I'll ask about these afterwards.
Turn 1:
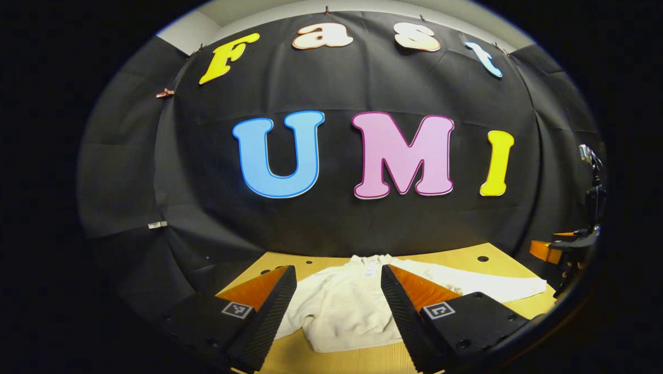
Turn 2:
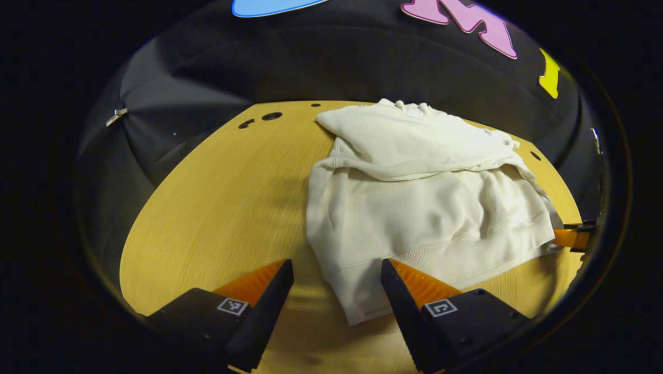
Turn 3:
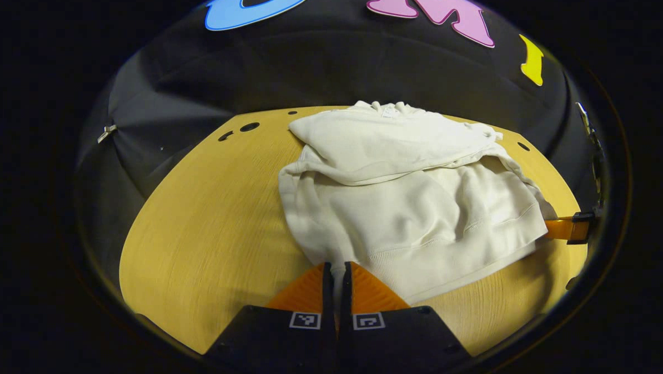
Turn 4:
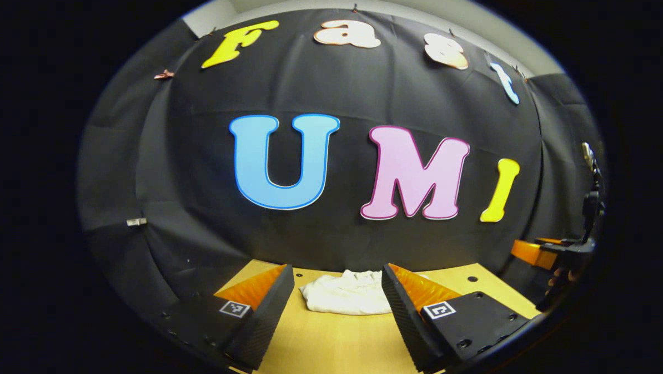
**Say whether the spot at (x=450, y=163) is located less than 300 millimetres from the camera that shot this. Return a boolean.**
False

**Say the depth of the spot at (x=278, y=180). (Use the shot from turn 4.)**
About 514 millimetres.

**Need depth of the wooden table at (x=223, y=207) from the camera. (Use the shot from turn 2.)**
About 202 millimetres.

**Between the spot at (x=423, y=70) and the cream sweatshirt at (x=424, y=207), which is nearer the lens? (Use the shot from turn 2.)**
The cream sweatshirt at (x=424, y=207).

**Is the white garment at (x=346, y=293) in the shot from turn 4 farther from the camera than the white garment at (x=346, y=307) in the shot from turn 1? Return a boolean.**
True

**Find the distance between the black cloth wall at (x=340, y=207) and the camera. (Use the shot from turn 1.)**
About 605 millimetres.

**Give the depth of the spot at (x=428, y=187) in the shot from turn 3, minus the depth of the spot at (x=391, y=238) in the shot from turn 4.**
-351 millimetres.

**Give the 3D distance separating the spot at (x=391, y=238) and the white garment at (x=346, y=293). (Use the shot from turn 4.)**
About 264 millimetres.

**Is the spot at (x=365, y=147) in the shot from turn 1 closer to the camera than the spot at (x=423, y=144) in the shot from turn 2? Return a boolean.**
False

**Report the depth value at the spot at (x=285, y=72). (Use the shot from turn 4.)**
About 463 millimetres.

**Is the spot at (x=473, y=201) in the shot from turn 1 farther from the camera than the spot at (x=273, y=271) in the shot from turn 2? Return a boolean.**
True

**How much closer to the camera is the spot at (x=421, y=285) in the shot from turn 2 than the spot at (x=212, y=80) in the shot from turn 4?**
372 millimetres.

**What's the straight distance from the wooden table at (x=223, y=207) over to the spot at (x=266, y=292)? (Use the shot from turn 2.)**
About 160 millimetres.

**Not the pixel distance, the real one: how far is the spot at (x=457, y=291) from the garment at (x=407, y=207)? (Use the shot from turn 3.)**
About 125 millimetres.

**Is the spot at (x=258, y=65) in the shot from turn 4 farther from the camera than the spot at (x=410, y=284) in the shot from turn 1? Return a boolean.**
True

